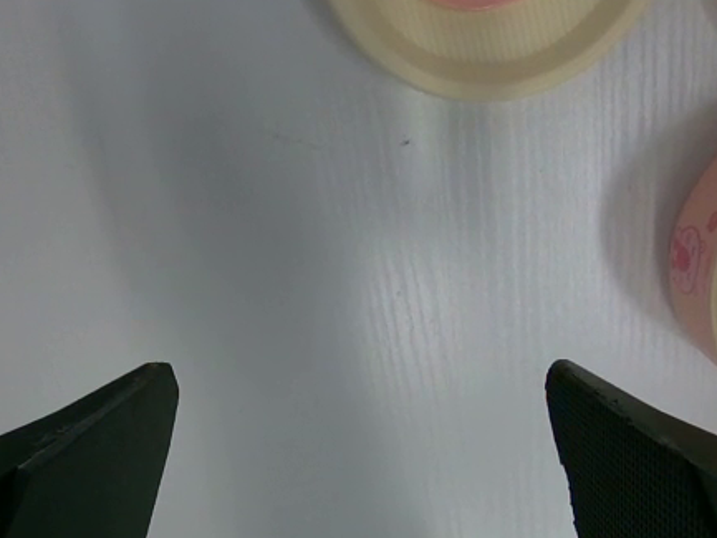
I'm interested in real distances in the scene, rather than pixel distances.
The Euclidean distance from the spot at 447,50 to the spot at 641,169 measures 3 in.
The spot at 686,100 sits 9 in from the camera.
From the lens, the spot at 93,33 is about 9 in away.
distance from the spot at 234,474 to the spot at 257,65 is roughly 7 in
